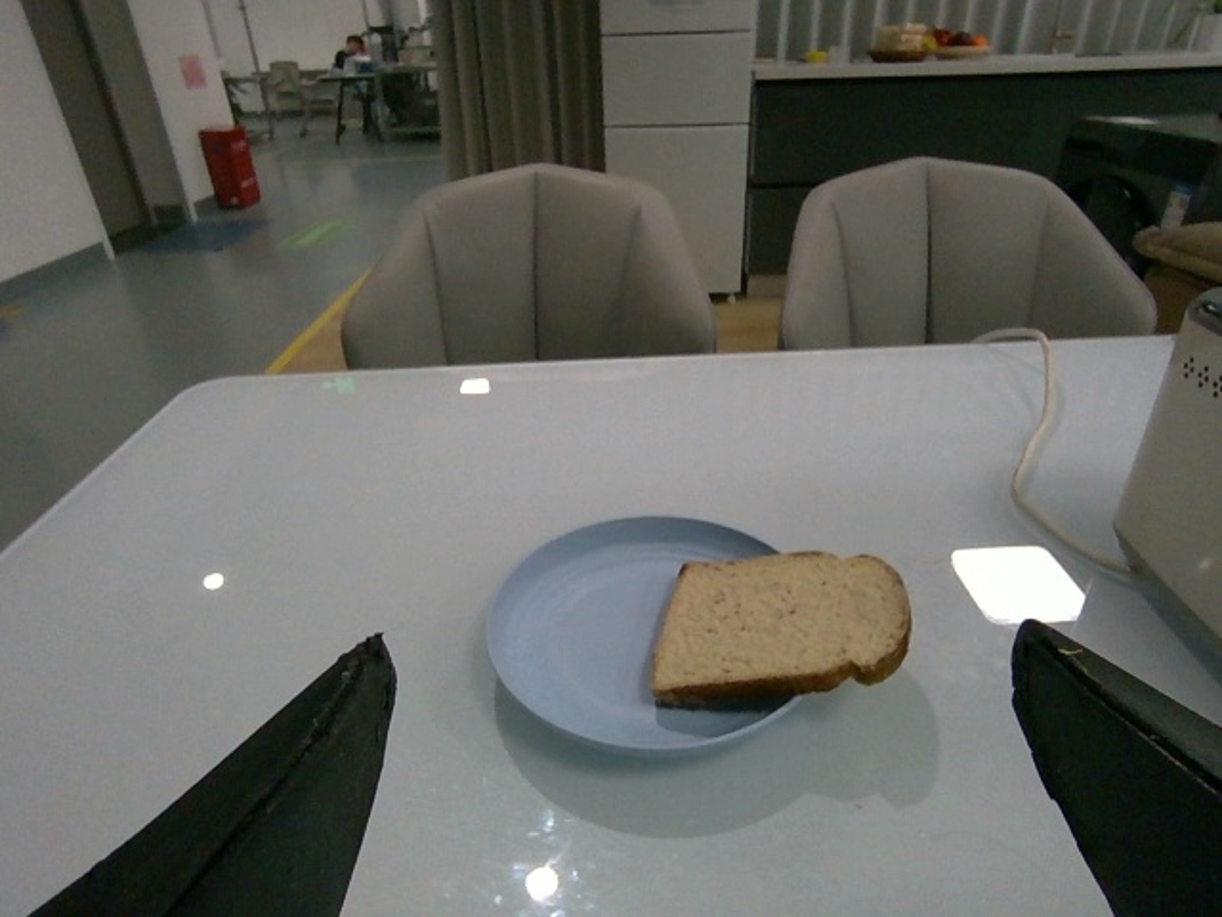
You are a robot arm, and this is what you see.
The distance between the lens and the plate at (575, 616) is 480 millimetres.
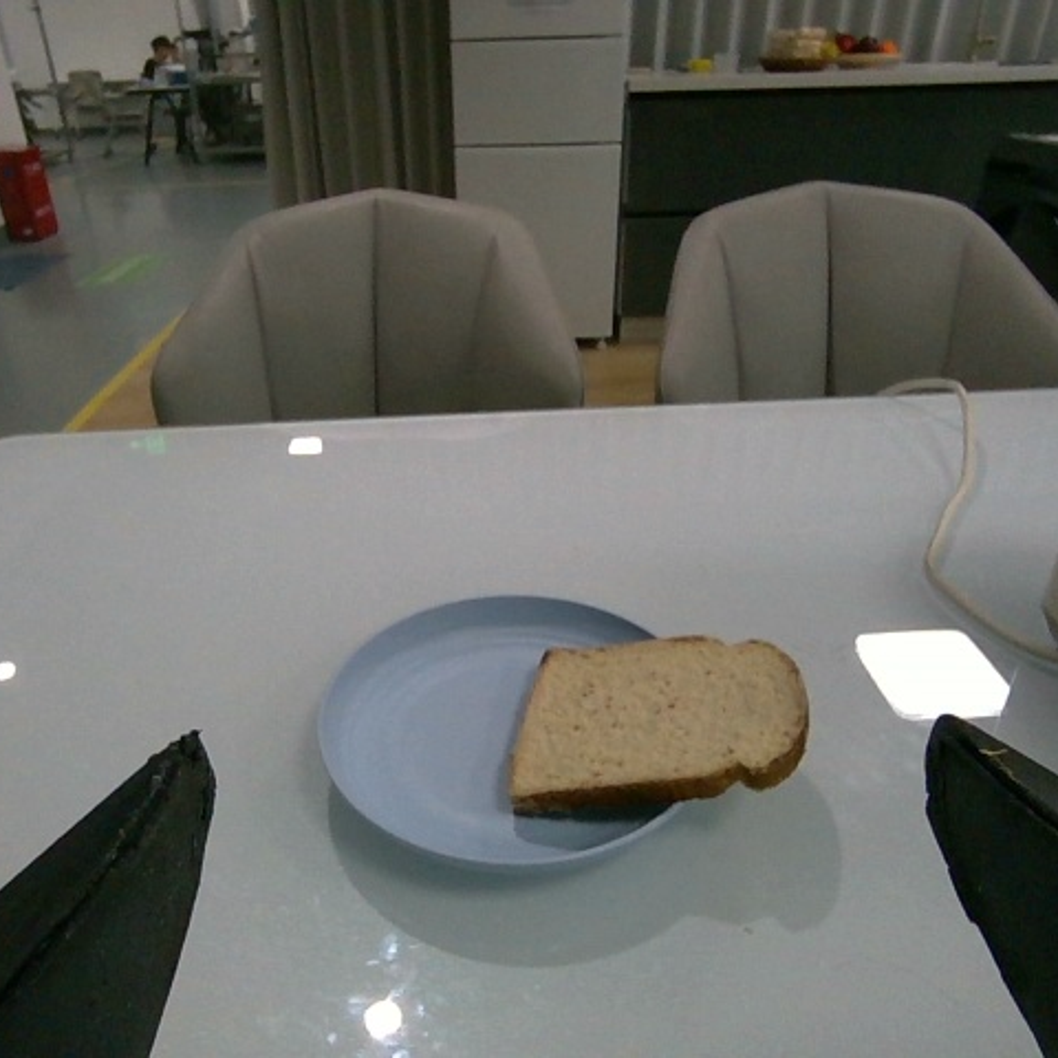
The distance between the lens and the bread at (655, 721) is 419 millimetres.
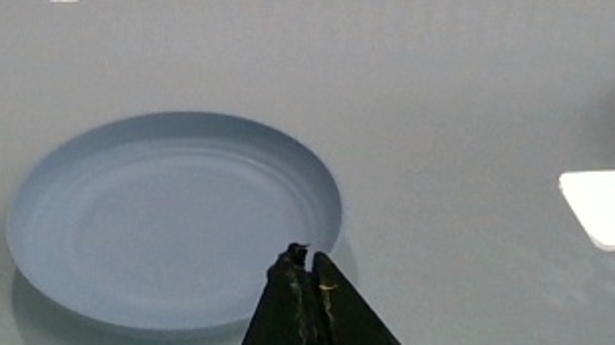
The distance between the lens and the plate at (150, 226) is 485 millimetres.
